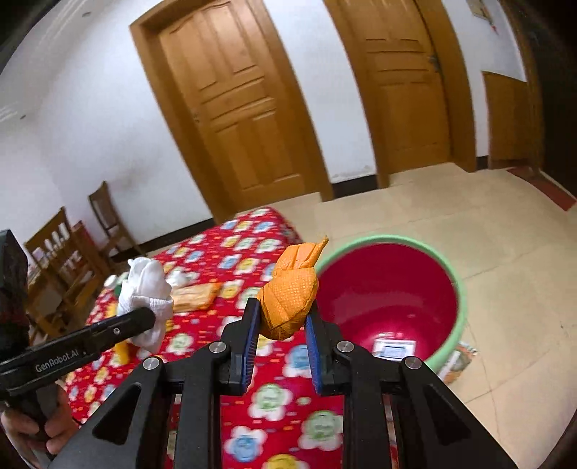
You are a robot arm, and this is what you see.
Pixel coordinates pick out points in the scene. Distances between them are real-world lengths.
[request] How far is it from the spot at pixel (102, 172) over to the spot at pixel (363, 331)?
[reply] approx 237.7 centimetres
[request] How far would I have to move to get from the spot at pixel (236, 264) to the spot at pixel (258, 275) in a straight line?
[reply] roughly 6.2 centimetres
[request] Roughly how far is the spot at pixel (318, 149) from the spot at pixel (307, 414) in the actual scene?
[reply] Best guess: 149.5 centimetres.
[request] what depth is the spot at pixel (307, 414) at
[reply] 15.1 centimetres from the camera.
